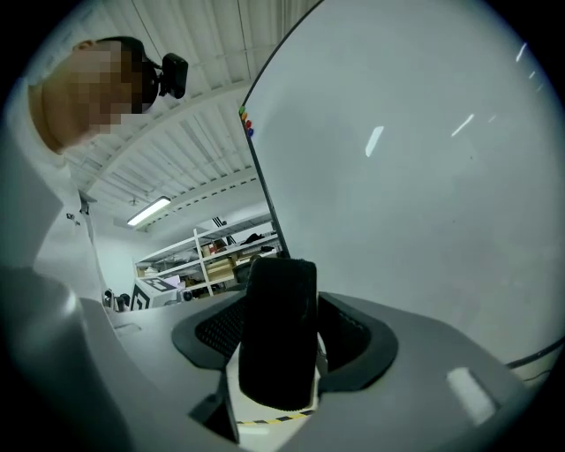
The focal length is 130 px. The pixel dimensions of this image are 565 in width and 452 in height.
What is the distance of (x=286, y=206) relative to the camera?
0.34 meters

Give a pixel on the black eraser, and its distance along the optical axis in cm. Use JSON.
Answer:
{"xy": [277, 335], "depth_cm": 8.9}

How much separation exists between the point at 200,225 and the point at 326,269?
12.649ft

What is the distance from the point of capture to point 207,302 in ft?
0.25

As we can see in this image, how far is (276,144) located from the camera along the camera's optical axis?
33.8 centimetres

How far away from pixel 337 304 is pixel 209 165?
9.892 feet

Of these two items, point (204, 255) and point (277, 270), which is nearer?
point (277, 270)

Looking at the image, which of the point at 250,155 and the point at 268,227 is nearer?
the point at 250,155

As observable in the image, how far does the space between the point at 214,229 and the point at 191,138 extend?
159.9cm

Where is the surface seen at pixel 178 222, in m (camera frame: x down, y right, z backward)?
(-0.119, -2.817, -3.059)

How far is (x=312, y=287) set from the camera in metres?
0.10

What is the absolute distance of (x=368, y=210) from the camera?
7.90 inches

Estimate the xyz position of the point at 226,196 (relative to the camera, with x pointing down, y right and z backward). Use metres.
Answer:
(-0.781, -1.482, -3.272)

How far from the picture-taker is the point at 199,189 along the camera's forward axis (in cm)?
282.0

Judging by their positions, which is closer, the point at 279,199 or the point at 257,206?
the point at 279,199

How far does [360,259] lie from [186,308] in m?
0.25

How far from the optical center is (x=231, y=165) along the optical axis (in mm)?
2634

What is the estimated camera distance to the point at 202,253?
2243 mm
